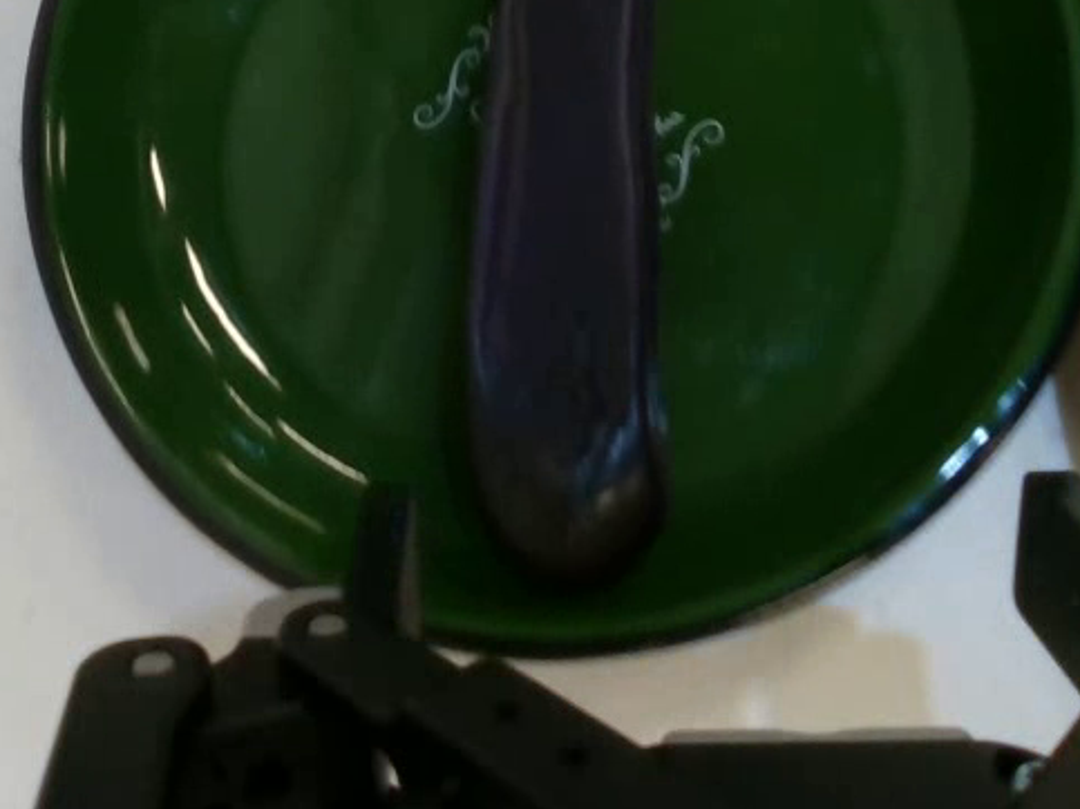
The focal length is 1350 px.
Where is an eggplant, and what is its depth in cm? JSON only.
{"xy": [569, 195], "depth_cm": 26.8}
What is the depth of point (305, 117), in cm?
31.6
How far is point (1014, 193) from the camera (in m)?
0.277
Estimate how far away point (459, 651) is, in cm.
26.1
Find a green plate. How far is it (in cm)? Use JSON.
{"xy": [193, 86], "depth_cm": 31.7}
